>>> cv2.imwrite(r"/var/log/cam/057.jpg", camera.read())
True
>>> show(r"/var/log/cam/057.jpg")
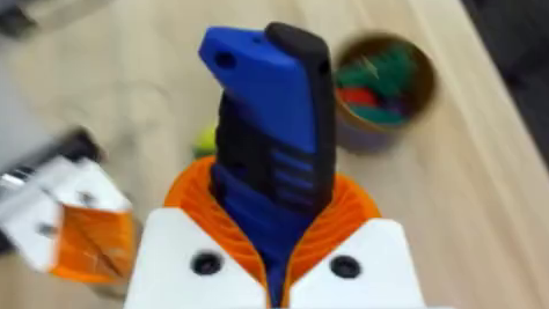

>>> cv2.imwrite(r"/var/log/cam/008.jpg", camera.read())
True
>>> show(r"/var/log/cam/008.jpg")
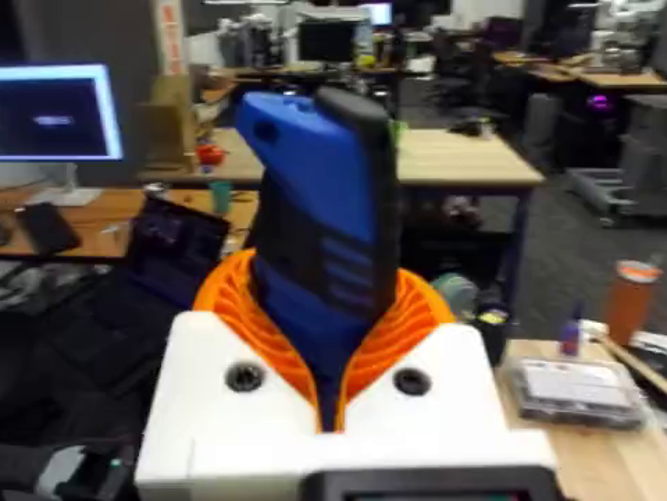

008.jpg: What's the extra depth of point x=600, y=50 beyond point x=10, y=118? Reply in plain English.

It's 335.1 cm deeper.

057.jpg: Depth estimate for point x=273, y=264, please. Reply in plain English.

17.5 cm.

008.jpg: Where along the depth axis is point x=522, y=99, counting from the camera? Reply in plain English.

Its depth is about 616.1 cm.

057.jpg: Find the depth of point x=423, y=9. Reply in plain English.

The depth is 70.3 cm.

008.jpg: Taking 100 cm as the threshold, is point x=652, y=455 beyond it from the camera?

No.

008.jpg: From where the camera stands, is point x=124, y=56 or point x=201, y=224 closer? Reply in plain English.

Point x=201, y=224.

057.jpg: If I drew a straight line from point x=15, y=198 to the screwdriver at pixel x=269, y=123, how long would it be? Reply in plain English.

Looks like 27.2 cm.

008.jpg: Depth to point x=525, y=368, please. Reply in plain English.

About 91.6 cm from the camera.

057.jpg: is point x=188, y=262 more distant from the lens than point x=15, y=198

No.

